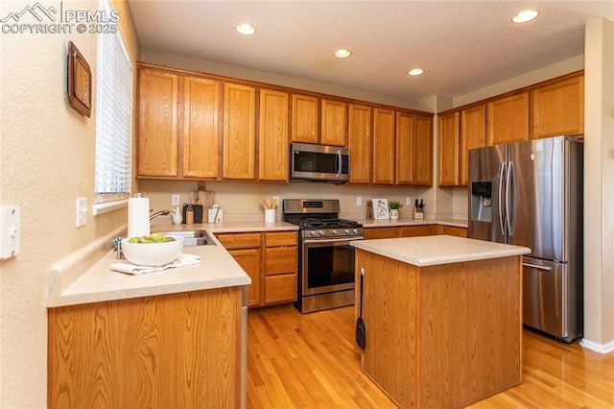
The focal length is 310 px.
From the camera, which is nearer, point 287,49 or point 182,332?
point 182,332

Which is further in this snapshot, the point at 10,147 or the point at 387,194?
the point at 387,194

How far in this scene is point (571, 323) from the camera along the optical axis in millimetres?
2504

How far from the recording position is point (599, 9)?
2.34 m

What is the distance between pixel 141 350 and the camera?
1.04 meters

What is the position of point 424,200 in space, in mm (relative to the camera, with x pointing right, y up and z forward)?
(1720, 63, 4520)

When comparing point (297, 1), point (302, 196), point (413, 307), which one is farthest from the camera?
point (302, 196)

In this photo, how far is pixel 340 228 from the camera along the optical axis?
131 inches

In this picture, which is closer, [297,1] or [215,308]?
[215,308]

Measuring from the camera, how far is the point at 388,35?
106 inches

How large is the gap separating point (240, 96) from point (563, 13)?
2807mm

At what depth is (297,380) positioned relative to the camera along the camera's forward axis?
1.97 m

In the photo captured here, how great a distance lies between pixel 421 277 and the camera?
5.25 feet

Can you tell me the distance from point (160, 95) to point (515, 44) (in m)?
3.32

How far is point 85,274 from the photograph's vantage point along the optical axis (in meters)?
1.15

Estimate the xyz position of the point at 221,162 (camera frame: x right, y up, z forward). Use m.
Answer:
(-0.86, 0.42, 3.11)

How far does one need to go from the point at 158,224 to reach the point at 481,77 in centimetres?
397

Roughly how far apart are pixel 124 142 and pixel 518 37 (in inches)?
134

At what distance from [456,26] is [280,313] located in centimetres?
303

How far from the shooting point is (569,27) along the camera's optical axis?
2.57 metres

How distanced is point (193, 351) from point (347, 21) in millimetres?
2551

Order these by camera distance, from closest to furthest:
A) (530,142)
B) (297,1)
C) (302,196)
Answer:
(297,1)
(530,142)
(302,196)

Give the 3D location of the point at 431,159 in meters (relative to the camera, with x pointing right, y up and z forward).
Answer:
(1.73, 0.62, 4.31)
